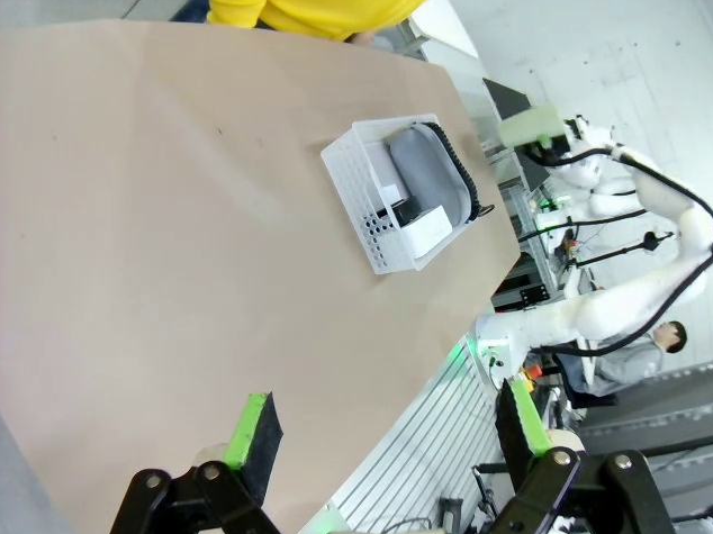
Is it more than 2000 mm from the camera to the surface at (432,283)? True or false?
False
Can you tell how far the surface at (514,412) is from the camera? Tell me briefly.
About 115 mm from the camera.
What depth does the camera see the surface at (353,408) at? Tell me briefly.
485 mm.
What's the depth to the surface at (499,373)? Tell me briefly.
Roughly 1047 mm.
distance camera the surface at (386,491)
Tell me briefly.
About 680 mm from the camera.
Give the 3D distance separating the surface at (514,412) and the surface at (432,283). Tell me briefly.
Roughly 593 mm in a straight line.
